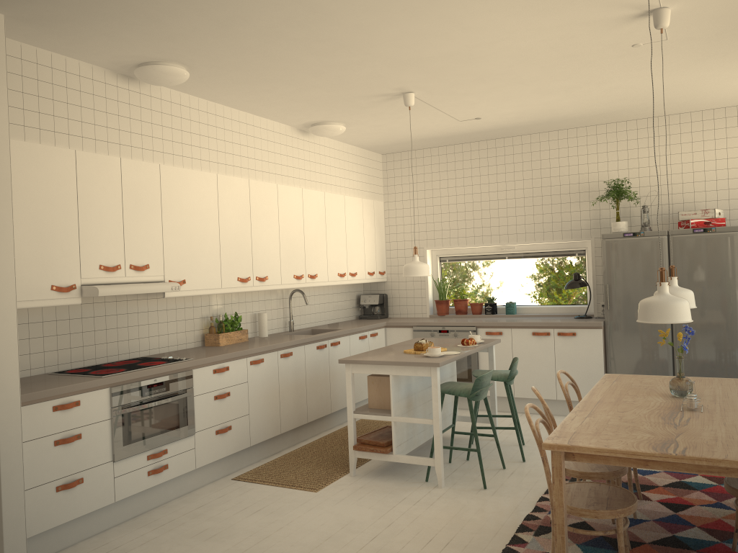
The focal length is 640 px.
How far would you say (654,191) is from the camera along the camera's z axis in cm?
629

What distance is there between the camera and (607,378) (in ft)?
13.3

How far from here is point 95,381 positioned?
3.73 m

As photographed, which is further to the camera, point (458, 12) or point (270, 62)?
point (270, 62)

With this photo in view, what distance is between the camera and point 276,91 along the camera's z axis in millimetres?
4882

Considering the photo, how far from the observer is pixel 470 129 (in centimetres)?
649

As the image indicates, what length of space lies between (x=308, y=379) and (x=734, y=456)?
12.7ft

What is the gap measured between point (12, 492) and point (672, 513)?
3.63m

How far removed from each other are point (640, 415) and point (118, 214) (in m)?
3.35

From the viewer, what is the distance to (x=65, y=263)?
12.7 ft

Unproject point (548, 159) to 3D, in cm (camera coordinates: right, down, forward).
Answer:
(190, -119, 677)

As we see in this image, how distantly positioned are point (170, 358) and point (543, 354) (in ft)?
11.8

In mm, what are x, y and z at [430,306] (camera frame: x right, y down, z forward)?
(722, 406, 7489)

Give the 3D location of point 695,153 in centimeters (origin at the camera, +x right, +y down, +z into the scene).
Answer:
(312, -114, 612)

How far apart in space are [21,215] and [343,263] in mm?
3598

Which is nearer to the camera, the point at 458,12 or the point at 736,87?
the point at 458,12

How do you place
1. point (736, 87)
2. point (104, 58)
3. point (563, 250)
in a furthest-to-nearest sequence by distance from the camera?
point (563, 250) > point (736, 87) > point (104, 58)

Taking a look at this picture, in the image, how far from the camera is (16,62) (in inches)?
144

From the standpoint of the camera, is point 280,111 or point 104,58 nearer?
point 104,58

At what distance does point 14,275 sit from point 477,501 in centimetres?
301

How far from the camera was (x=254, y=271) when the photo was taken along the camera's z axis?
5.46 m

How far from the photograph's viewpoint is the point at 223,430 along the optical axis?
4.69 meters

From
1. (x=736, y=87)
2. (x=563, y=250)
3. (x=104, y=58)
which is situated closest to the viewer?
(x=104, y=58)
